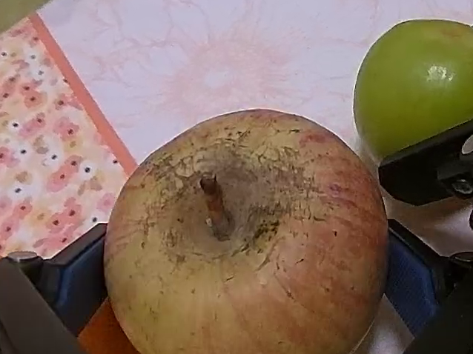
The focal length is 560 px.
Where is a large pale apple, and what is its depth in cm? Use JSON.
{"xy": [246, 242], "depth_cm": 11.1}
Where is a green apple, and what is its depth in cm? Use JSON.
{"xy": [431, 75], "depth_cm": 15.4}
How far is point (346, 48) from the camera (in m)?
0.235
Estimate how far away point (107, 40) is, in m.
0.259
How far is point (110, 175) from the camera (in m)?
0.215
